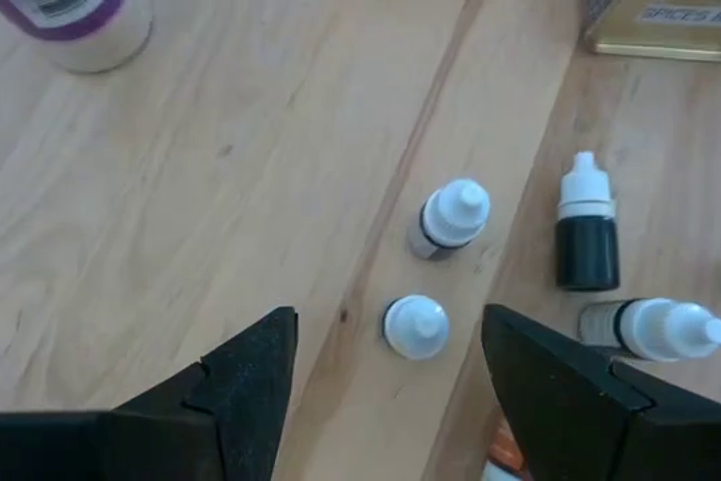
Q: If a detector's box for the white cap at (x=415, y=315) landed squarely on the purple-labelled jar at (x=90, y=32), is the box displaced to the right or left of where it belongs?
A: left
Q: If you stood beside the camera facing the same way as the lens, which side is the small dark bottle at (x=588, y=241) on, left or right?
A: right
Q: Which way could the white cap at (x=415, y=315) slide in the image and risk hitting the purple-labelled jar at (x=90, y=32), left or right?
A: left
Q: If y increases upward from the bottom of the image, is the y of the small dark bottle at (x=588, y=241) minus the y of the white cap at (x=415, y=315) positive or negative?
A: positive
